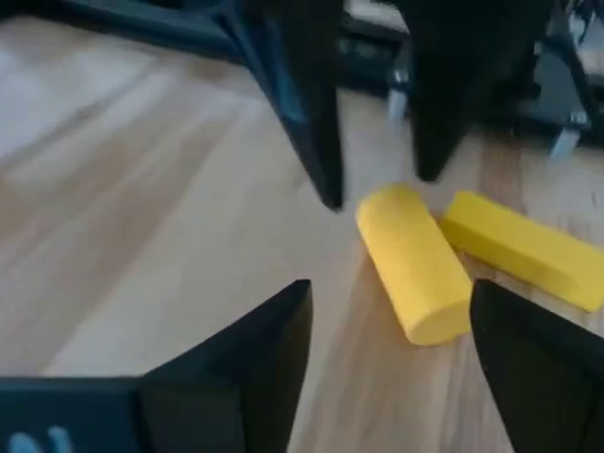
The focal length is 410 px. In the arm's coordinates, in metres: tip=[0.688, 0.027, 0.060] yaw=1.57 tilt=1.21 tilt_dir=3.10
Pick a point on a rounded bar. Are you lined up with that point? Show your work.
Rounded bar: at (413, 263)
Where the gripper would land if lowered straight down: (375, 370)
Error right in the picture ~ 0.012 m
Error up in the picture ~ 0.030 m
Picture right, in the arm's axes = (cos(yaw), sin(yaw)) = (cos(1.57), sin(1.57)) = (0.001, 1.000)
Picture up, in the arm's axes = (-sin(yaw), cos(yaw)) = (-1.000, 0.001)
Move = error right * picture right + error up * picture up = 0.012 * (0.001, 1.000) + 0.030 * (-1.000, 0.001) = (-0.030, 0.012) m
Goal = tip + move = (0.688, 0.027) + (-0.030, 0.012) = (0.658, 0.039) m
Distance to move = sqrt((-0.030)**2 + 0.012**2) = 0.032 m
Lined up (within 0.02 m)? 0.032 >= 0.02, so no
